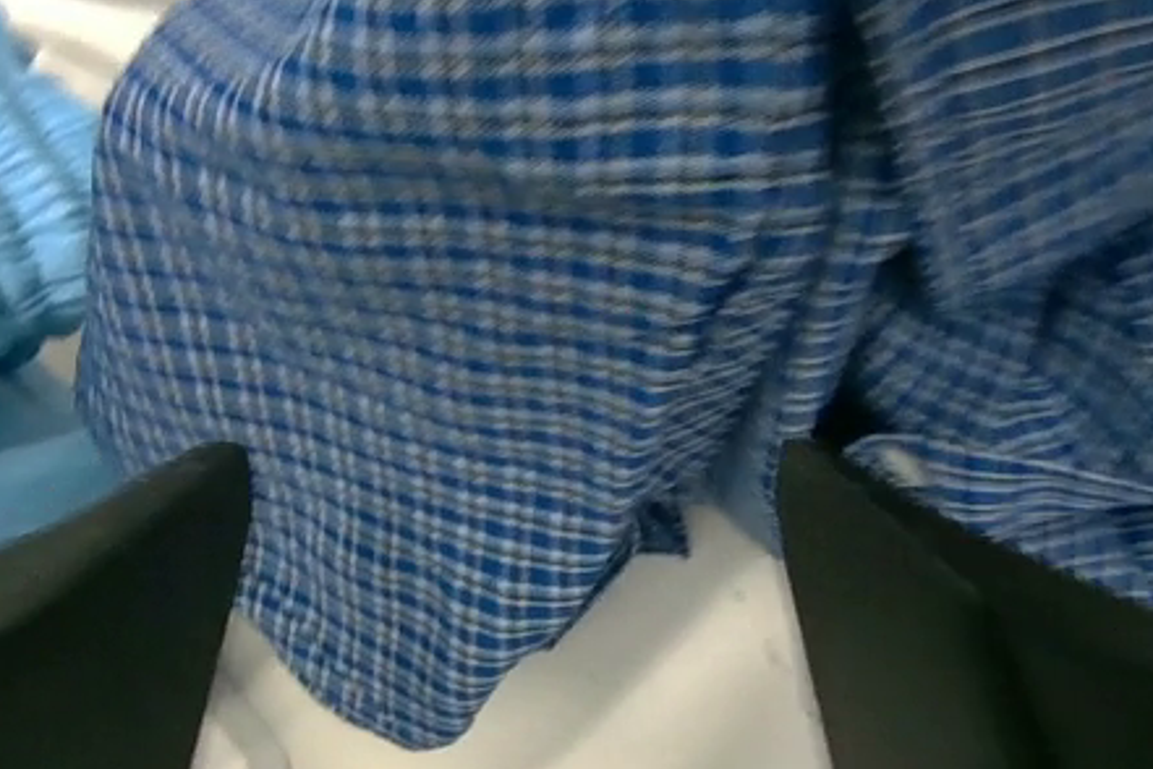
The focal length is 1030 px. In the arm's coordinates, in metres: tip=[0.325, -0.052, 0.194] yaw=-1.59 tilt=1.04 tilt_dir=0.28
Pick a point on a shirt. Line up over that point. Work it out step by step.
Shirt: pixel (735, 66)
Spot straight below the gripper: (626, 454)
Offset right in the picture ≈ 0.032 m
Offset up in the picture ≈ 0.058 m
Picture right, in the arm's axes = (cos(yaw), sin(yaw)) = (cos(-1.59), sin(-1.59)) = (-0.019, -1.000)
Picture up, in the arm's axes = (-sin(yaw), cos(yaw)) = (1.000, -0.019)
Move = offset right × picture right + offset up × picture up = 0.032 × (-0.019, -1.000) + 0.058 × (1.000, -0.019) = (0.057, -0.033) m
Target = tip + move = (0.325, -0.052) + (0.057, -0.033) = (0.382, -0.085) m
Length of the move = √(0.057² + (-0.033)²) = 0.066 m
Lined up already (within 0.02 m)? 0.066 ≥ 0.02, so no
